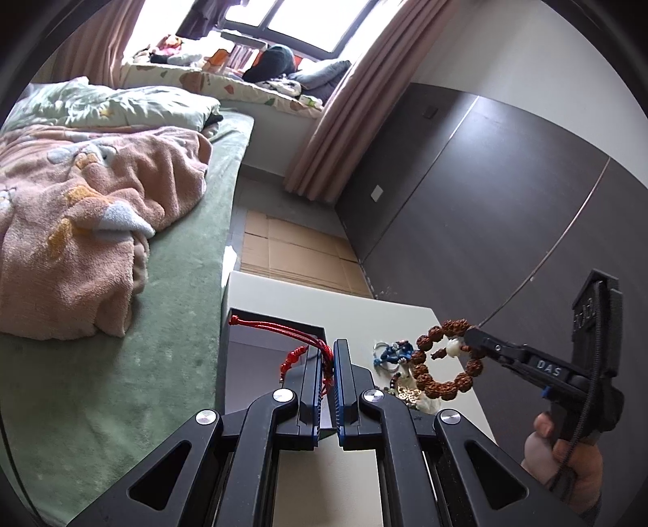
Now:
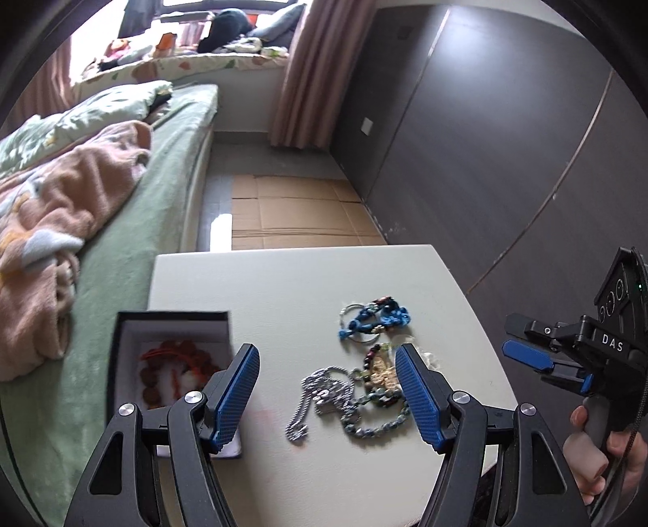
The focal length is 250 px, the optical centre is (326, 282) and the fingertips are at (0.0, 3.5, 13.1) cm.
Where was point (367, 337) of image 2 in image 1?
[391, 367]
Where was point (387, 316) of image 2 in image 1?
[404, 354]
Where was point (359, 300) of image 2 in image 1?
[384, 340]
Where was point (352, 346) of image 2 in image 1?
[382, 372]
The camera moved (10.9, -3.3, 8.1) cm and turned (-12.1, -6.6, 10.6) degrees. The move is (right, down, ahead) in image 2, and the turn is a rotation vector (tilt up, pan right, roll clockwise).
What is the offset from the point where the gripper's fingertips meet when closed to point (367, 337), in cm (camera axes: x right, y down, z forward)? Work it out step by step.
Match in image 1: (391, 367)
Lens distortion: too large to triangulate
Depth by eye ≈ 27.8 cm
Right of the camera ≈ 4.7 cm
Down from the camera ≈ 6.4 cm
From the fingertips = (right, down, depth) - fingertips = (4.7, 6.4, 27.8) - (0.0, 3.5, 13.1) = (4.7, 2.9, 14.7) cm
If I closed now, would that point be between the fingertips? no
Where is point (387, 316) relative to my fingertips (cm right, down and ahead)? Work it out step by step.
Match in image 1: (404, 354)
Lens distortion: too large to triangulate
Depth by eye ≈ 29.1 cm
Right of the camera ≈ 7.3 cm
Down from the camera ≈ 4.1 cm
From the fingertips = (right, down, depth) - fingertips = (7.3, 4.1, 29.1) - (0.0, 3.5, 13.1) = (7.3, 0.6, 16.0) cm
If I closed now, would that point be between the fingertips? no
